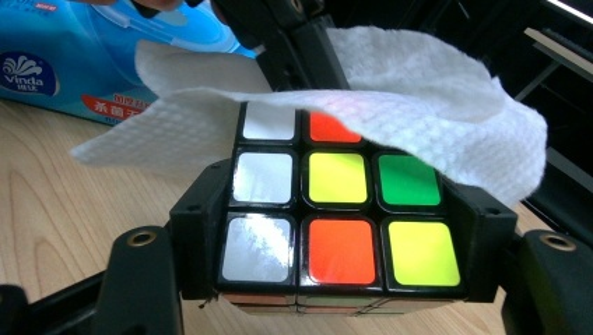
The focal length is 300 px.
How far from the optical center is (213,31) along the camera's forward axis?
235mm

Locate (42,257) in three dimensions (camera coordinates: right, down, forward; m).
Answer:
(-0.126, 0.045, 0.150)

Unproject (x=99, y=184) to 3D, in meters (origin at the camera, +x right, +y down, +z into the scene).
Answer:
(-0.122, 0.010, 0.188)

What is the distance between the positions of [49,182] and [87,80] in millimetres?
67

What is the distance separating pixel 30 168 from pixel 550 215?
1132 millimetres

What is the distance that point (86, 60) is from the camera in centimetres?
18.6

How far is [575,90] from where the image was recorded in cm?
121.1

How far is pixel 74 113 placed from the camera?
0.207 m

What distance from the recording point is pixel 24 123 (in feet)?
0.644

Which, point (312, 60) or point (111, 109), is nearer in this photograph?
point (312, 60)

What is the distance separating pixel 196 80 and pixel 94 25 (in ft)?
0.379

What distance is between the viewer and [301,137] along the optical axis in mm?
92

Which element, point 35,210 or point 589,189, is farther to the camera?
point 589,189

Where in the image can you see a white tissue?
(411, 94)

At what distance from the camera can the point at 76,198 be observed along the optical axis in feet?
0.580

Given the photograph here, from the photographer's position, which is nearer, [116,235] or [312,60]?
[312,60]

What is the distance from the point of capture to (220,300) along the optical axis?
0.559 feet

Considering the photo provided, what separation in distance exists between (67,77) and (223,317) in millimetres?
174
